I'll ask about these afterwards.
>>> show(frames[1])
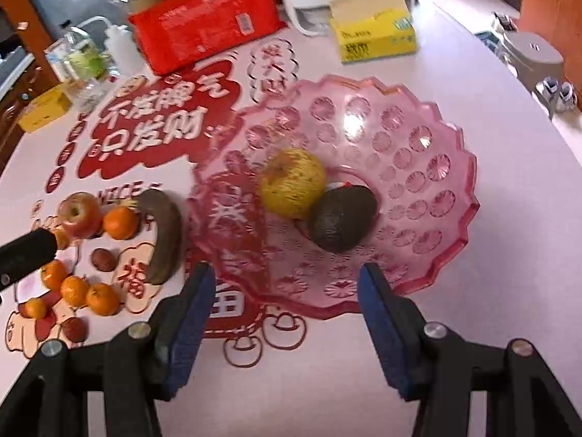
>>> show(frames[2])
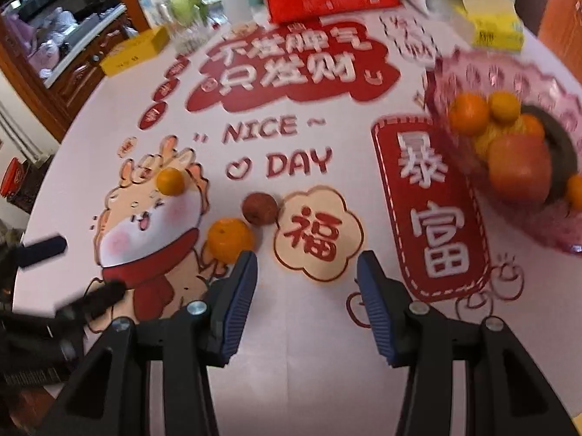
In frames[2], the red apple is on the right.
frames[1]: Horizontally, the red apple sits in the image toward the left.
